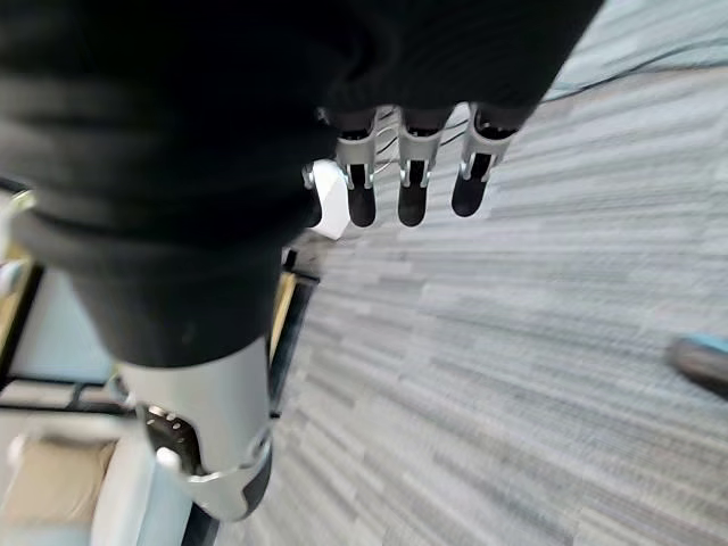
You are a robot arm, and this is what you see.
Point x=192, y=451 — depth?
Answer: ~2.6 inches
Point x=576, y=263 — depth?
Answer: ~26.5 inches
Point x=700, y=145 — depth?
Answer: ~22.5 inches
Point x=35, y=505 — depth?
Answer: ~58.5 inches
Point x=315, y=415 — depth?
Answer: ~46.4 inches
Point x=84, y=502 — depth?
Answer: ~61.2 inches
